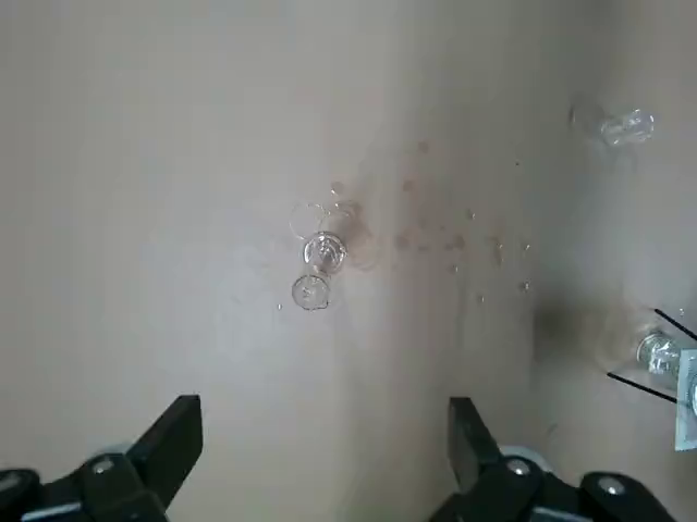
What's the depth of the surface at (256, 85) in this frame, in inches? 21.6 inches.
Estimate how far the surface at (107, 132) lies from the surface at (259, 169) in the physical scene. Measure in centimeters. 20.7 centimeters.
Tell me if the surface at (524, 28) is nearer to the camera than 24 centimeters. No.
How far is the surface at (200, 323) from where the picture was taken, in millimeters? 602 millimeters.
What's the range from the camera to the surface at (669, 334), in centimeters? 61.1 centimeters.
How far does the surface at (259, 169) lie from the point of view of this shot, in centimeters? 56.7 centimeters.
